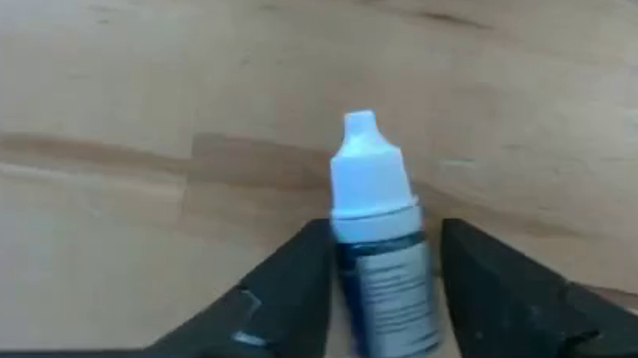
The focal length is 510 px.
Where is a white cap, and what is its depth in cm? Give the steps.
Pixel: (370, 180)
Edges: (331, 169), (401, 157)
Size in pixels = √((401 − 331)² + (169 − 157)²) = 71 px
True size ≈ 1.4 cm
Distance = focal length × true size ÷ size in pixels = 510 × 1.4 ÷ 71 = 10.1 cm
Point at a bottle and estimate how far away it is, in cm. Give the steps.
Pixel: (376, 219)
Edges: (339, 243), (421, 227)
Size in pixels = √((421 − 339)² + (243 − 227)²) = 84 px
True size ≈ 1.6 cm
Distance = focal length × true size ÷ size in pixels = 510 × 1.6 ÷ 84 = 9.7 cm
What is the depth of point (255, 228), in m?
0.110
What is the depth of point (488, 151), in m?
0.108
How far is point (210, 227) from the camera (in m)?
0.110
